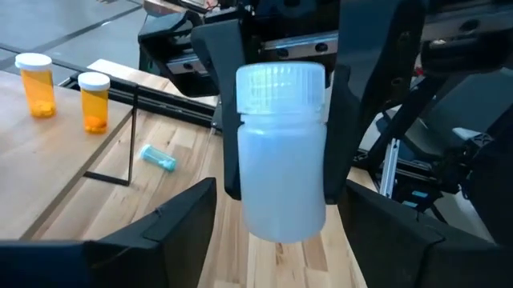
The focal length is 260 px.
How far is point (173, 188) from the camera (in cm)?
44.0
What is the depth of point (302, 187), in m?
0.092
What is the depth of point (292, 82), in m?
0.085
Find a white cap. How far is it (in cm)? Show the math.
Pixel: (280, 86)
Opposite edges: (236, 88), (324, 88)
Apparent size = 324 − 236 = 88 px
Real size ≈ 3.1 cm
Distance = focal length × real size / apparent size = 260 × 3.1 / 88 = 9.2 cm
